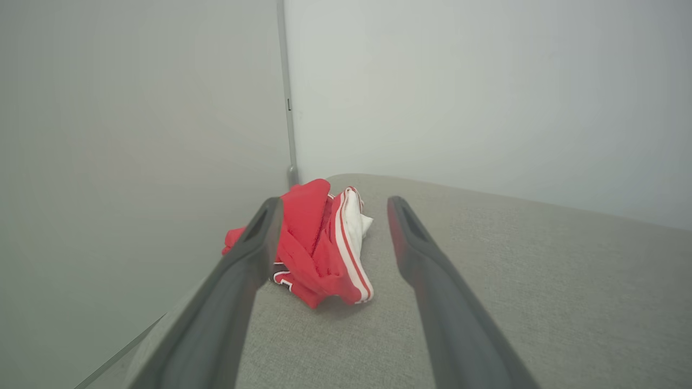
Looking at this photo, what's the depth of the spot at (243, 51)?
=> 0.640 meters from the camera.
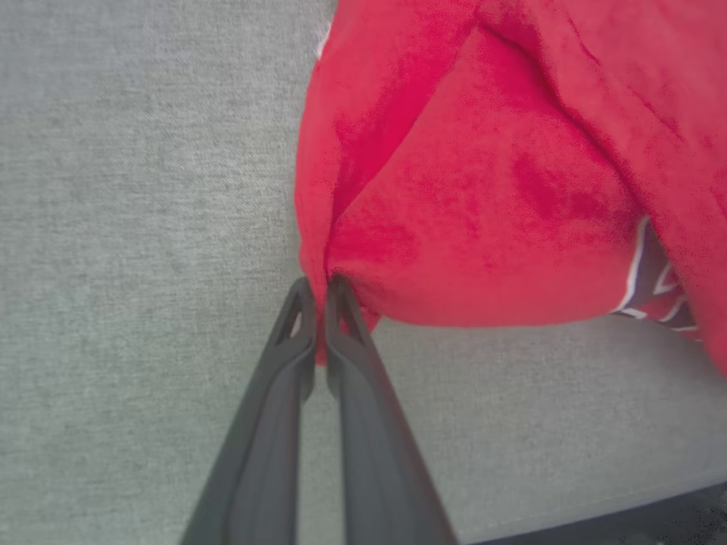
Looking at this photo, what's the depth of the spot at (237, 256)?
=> 0.130 meters from the camera.
